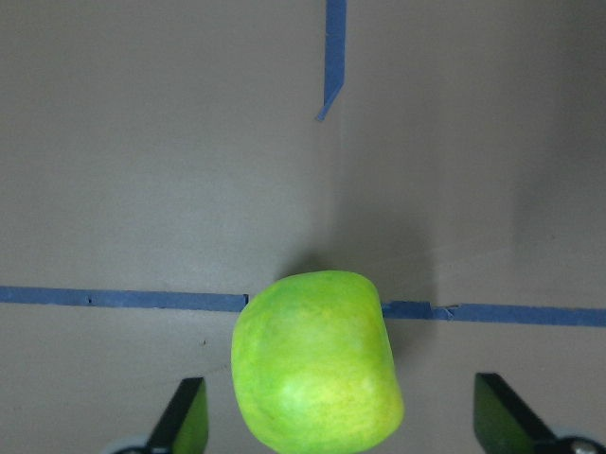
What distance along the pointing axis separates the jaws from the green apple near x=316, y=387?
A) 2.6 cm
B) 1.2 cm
B)
